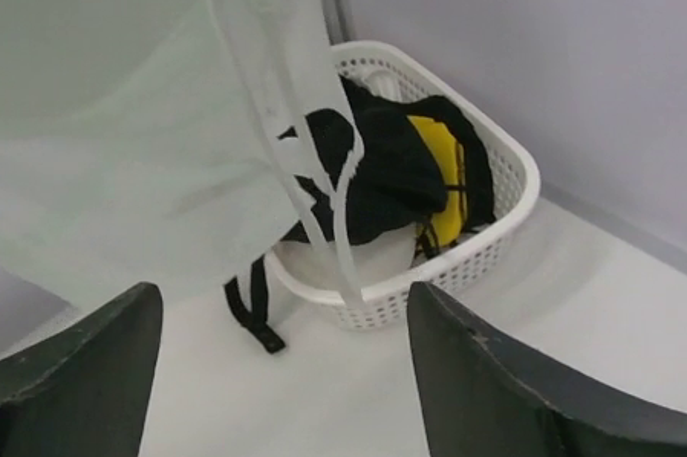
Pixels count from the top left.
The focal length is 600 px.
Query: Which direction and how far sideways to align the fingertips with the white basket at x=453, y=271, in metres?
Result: 0.130 metres to the right
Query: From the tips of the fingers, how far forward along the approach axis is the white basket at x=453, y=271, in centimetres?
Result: approximately 19.7 centimetres
